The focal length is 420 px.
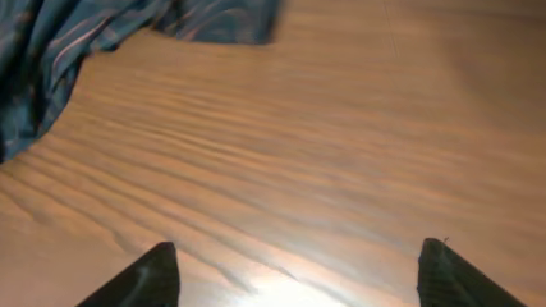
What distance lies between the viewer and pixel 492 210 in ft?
0.77

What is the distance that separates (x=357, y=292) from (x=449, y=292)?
0.631 ft

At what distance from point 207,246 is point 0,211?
198mm

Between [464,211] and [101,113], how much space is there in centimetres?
27.2

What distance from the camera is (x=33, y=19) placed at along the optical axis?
36.5 cm

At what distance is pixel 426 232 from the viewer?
246 mm

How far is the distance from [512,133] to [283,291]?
0.17m

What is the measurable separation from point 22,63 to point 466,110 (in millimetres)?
360

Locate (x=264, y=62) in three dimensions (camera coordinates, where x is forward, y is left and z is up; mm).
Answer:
(286, 6, 64)

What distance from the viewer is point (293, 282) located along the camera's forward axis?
27.3cm

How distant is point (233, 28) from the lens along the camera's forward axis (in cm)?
29.5

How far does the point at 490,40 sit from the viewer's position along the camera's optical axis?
23.5 cm

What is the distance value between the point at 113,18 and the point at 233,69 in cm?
11.8

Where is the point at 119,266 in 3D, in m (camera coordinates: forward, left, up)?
(0.321, 0.113, -0.083)

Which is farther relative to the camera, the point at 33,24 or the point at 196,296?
the point at 33,24

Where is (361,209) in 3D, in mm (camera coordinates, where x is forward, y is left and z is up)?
(259, -55, -34)

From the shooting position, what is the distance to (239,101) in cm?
29.1

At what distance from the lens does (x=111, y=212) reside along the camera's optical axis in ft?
1.07

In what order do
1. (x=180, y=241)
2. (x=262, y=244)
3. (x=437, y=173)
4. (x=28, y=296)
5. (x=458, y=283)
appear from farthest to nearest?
(x=28, y=296), (x=180, y=241), (x=262, y=244), (x=437, y=173), (x=458, y=283)

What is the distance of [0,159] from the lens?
0.37 meters

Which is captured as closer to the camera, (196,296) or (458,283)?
(458,283)

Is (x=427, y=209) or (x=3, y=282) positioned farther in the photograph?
(x=3, y=282)

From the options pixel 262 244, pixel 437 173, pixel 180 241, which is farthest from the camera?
pixel 180 241
